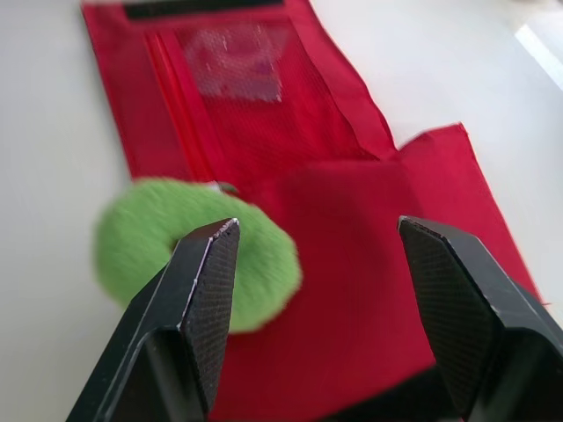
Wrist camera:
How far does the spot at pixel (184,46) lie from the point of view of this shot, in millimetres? Close to 260 millimetres.
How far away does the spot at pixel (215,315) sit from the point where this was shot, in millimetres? Close to 74 millimetres.
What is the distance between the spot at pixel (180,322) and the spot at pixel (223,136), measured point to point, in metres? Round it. Roughly 0.19 metres in a straight line.
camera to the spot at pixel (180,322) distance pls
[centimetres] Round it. 6 centimetres or so.
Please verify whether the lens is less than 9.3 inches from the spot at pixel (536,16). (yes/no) No.
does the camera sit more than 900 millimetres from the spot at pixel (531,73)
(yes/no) No.
